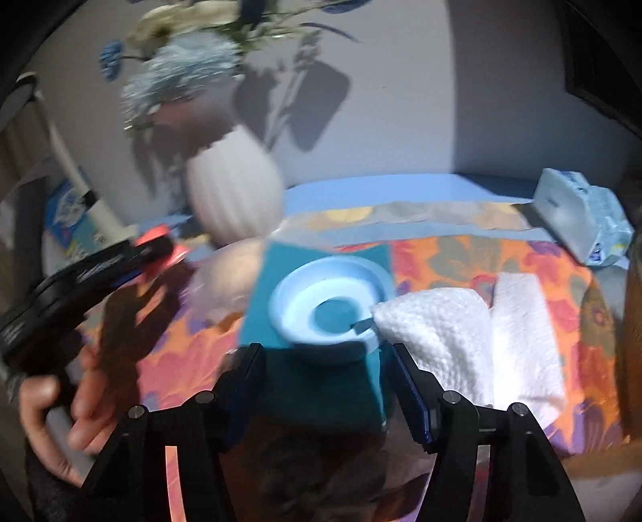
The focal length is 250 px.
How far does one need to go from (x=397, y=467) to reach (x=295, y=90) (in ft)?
1.128

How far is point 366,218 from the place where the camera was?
0.778 feet

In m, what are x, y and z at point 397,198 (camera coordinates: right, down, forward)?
(0.081, -0.096, 0.254)

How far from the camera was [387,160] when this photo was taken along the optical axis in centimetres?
27.8

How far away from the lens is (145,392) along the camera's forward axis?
6.36 inches

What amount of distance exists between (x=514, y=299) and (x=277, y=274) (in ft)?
0.544

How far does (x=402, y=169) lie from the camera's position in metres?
0.284

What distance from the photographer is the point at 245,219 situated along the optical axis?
20.1 cm

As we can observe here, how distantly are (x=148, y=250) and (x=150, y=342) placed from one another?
99mm

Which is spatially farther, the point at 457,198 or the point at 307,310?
the point at 457,198

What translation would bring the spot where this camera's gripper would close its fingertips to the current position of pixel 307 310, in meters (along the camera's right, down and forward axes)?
(-0.010, -0.022, 0.008)

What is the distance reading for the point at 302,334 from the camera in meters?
0.130

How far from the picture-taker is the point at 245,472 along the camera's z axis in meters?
0.116

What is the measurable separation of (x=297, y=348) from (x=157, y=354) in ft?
0.502

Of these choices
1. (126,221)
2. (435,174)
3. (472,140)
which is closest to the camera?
(472,140)

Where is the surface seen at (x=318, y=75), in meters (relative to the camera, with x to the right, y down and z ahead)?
(-0.006, -0.231, 0.200)

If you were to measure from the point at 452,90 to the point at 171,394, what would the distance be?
406 mm

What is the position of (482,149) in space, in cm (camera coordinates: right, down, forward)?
(20.2, -17.3, 23.3)

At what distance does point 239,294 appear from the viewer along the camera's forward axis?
16.9cm

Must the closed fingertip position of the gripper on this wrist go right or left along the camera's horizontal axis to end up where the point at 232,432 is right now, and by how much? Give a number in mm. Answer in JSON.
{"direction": "left", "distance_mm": 29}

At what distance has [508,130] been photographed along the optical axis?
19.8 centimetres

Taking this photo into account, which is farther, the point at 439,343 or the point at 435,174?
the point at 435,174

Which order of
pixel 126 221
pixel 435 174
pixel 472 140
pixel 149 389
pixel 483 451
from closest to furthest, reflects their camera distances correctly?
pixel 483 451 → pixel 149 389 → pixel 472 140 → pixel 435 174 → pixel 126 221

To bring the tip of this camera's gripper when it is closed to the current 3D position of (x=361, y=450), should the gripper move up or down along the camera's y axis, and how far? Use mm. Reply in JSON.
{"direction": "down", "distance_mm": 50}

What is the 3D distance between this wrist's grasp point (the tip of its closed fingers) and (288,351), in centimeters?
2.1

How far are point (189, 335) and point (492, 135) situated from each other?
1.314ft

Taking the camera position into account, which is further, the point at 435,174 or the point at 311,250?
the point at 435,174
